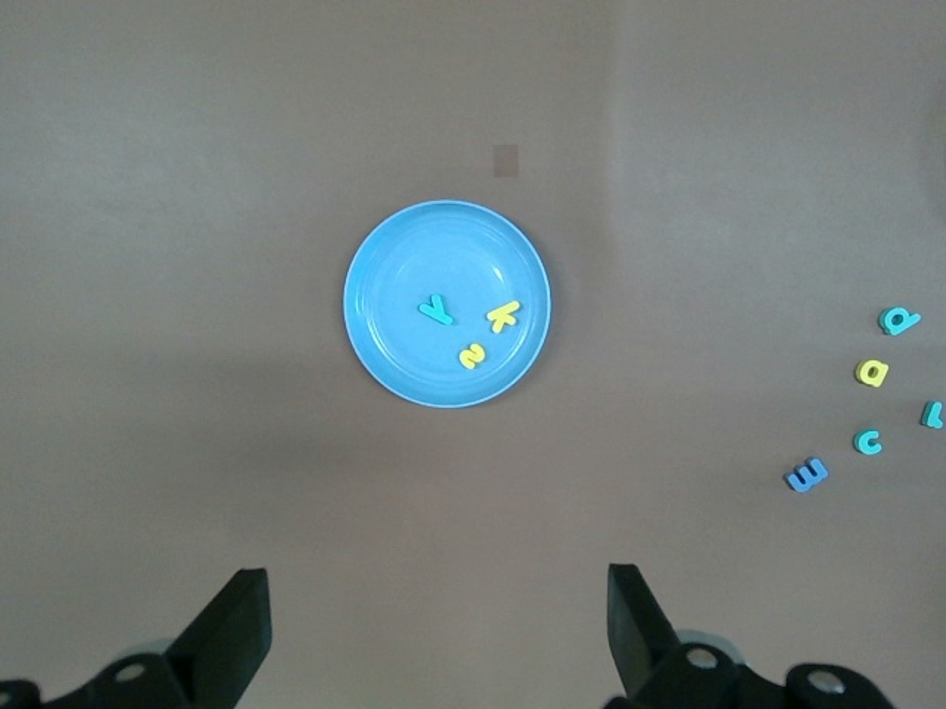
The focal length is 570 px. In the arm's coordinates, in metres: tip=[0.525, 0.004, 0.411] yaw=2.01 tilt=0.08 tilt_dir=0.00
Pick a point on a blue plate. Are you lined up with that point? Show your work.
Blue plate: at (448, 299)
Going straight down, the gripper lands at: (481, 356)
Offset right in the image ≈ -0.032 m
Offset up in the image ≈ 0.057 m
Image right, in the arm's axes = (cos(yaw), sin(yaw)) = (cos(2.01), sin(2.01)) = (-0.425, 0.905)
Image up, in the arm's axes = (-sin(yaw), cos(yaw)) = (-0.905, -0.425)
Move = offset right × image right + offset up × image up = -0.032 × (-0.425, 0.905) + 0.057 × (-0.905, -0.425) = (-0.038, -0.053) m
Goal = tip + move = (0.525, 0.004) + (-0.038, -0.053) = (0.487, -0.049) m
Distance to move = √((-0.038)² + (-0.053)²) = 0.065 m
Lined up (within 0.02 m)? 0.065 ≥ 0.02, so no
